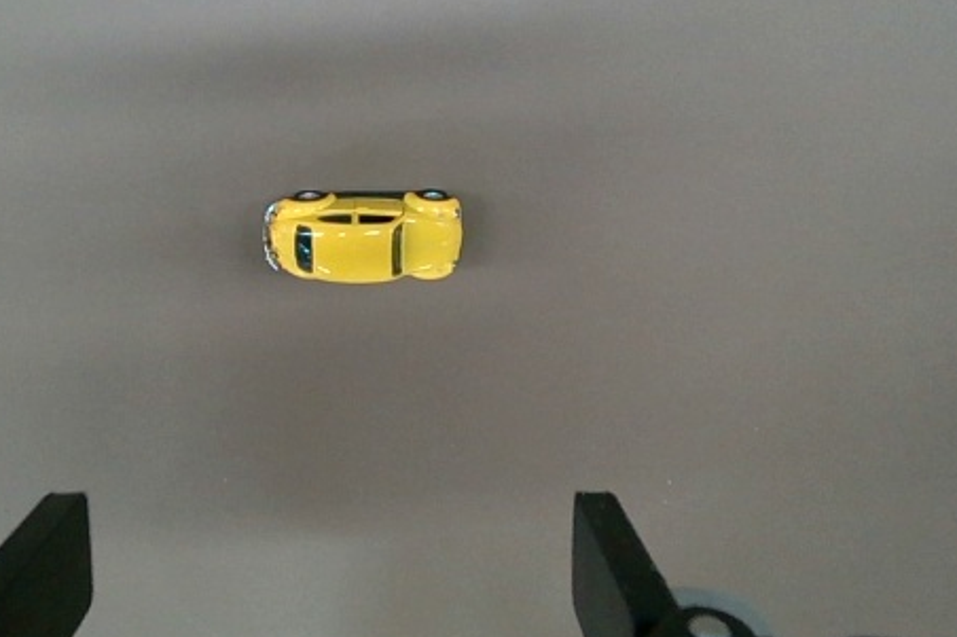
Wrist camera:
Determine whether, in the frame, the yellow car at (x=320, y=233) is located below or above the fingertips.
Above.
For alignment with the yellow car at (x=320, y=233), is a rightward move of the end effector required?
No.
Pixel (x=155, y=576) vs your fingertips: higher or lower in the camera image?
Lower.
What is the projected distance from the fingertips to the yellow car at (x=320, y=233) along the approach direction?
About 26.7 cm.
